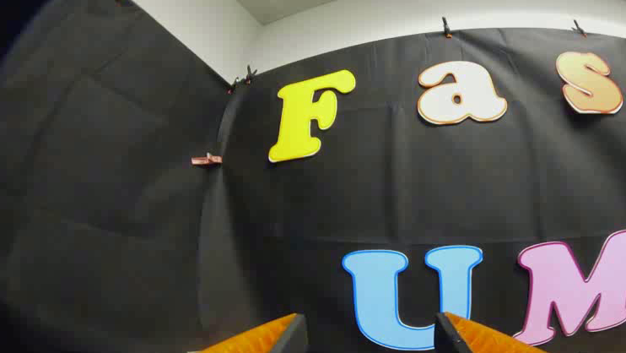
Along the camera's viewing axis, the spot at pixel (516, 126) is 49.8 centimetres out.
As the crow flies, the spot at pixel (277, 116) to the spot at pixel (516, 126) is 69.8 centimetres.
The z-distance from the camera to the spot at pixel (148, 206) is 70.1 centimetres.
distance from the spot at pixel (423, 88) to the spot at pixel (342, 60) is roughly 31.0 centimetres
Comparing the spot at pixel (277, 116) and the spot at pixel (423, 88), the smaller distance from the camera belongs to the spot at pixel (423, 88).
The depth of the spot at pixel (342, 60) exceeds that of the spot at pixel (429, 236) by 28.1 centimetres.
